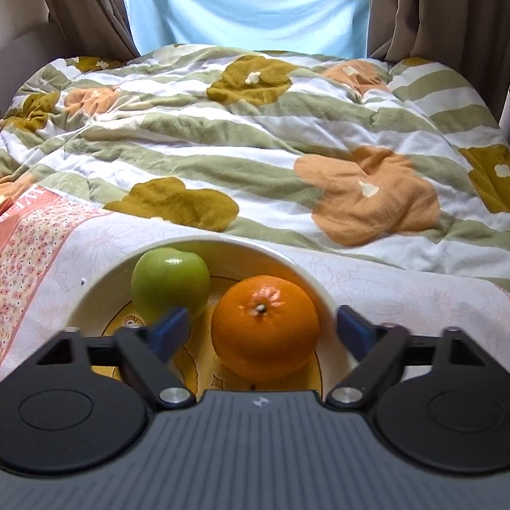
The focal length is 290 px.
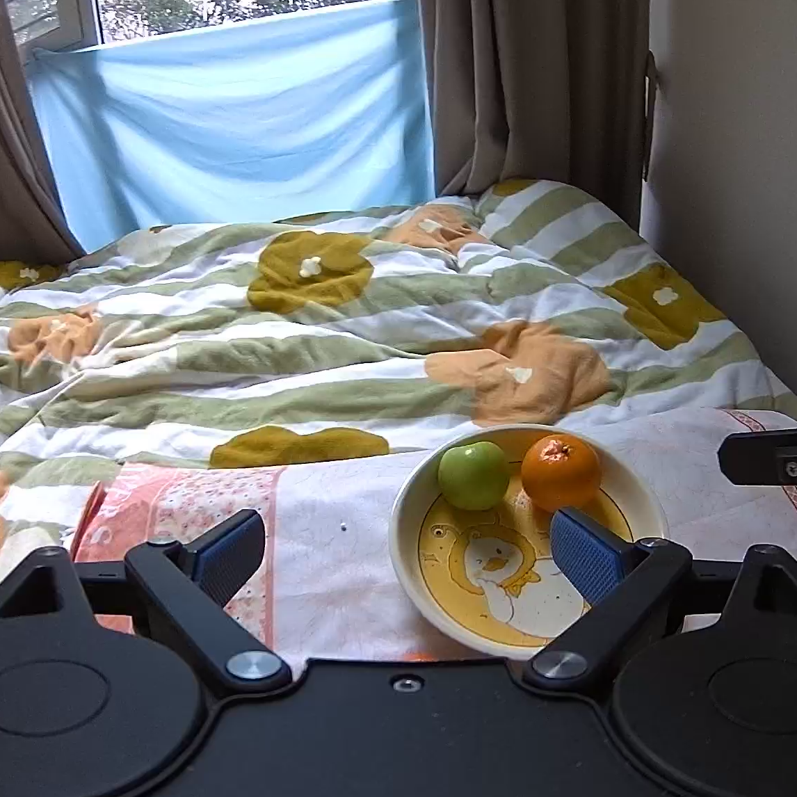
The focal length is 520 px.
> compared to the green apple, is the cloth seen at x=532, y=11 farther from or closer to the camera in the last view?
Farther
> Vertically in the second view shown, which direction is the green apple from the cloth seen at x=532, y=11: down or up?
Down
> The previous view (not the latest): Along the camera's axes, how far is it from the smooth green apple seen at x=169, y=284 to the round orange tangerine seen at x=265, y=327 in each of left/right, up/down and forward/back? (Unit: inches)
Right by 2.2 inches; down by 0.7 inches; back by 1.0 inches
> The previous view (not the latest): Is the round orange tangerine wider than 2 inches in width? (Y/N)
Y
